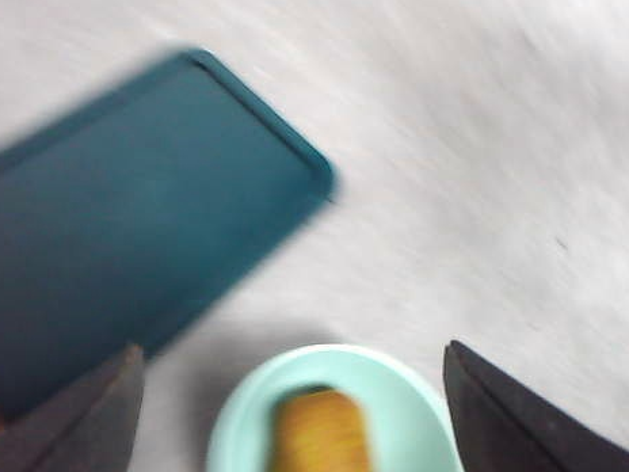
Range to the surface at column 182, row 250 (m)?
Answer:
It's 0.373 m away.
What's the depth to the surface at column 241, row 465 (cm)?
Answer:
The surface at column 241, row 465 sits about 33.2 cm away.
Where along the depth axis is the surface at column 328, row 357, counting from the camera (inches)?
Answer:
13.0 in.
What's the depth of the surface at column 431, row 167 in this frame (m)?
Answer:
Depth: 0.451 m.
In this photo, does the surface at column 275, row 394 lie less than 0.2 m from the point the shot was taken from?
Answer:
No.
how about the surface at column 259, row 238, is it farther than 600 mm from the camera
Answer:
No.
